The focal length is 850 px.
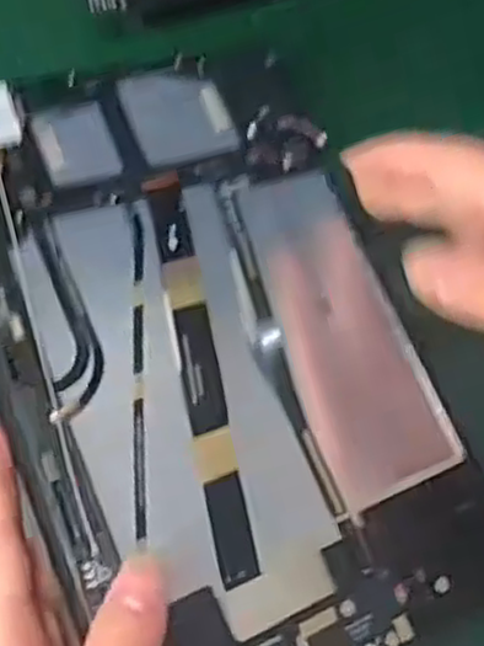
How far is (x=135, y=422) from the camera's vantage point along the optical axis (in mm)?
292

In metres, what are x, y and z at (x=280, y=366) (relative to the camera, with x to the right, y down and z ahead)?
(0.014, 0.015, 0.312)

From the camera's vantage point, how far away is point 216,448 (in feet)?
0.980

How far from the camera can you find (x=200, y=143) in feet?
1.125

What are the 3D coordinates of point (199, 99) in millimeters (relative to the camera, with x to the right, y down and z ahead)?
(-18, -93, 352)

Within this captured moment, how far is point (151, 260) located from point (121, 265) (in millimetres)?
12

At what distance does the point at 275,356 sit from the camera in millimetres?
311

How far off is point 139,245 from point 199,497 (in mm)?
94

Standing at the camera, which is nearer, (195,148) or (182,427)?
(182,427)

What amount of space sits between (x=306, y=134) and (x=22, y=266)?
0.133 meters

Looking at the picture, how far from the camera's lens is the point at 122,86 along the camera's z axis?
340 mm

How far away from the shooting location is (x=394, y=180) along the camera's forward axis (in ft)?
0.982

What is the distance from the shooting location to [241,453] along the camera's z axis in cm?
30.1

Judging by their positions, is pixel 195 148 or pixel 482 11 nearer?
pixel 195 148

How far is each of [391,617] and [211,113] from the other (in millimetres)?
204

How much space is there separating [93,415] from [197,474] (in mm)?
40

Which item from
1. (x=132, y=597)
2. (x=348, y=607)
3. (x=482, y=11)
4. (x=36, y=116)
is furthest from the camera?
(x=482, y=11)

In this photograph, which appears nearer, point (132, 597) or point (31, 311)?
point (132, 597)

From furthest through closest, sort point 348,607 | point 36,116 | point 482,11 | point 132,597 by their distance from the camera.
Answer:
point 482,11
point 36,116
point 348,607
point 132,597

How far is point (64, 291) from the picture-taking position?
0.301 metres

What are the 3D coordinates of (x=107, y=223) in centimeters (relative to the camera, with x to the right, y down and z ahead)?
(-5.0, -3.7, 31.6)

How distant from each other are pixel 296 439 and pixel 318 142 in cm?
13.0

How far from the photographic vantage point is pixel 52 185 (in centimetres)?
31.4
